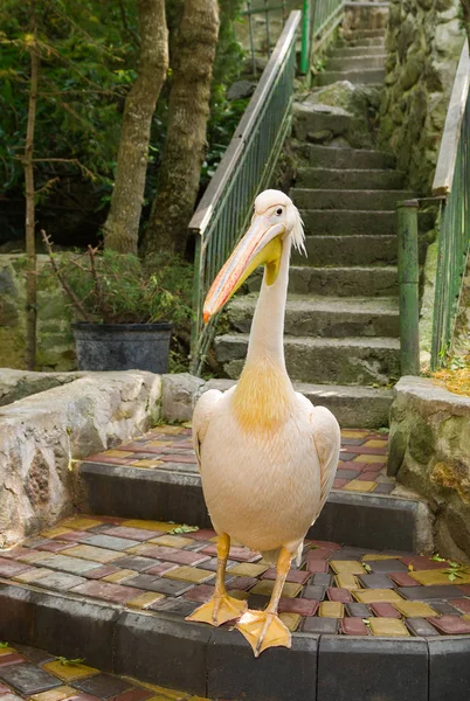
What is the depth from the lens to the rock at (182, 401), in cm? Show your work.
Edge pixels: (182, 373), (182, 422)
True span across the view: about 29.8 cm
Span in the image = 422 - 373 = 49 px
Focal length: about 730 px
Distance from the camera = focal length * true span / span in the image = 730 * 29.8 / 49 = 444.0 cm
